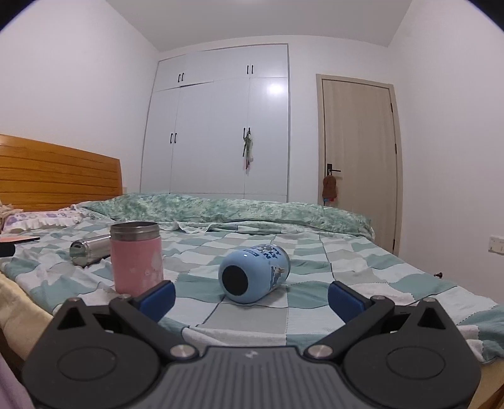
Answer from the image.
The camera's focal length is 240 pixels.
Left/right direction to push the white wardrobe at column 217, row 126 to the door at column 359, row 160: right.
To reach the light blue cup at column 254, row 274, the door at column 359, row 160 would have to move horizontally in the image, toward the left.
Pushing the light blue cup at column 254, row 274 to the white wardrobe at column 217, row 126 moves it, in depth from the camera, farther
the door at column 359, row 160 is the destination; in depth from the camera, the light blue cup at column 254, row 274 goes farther
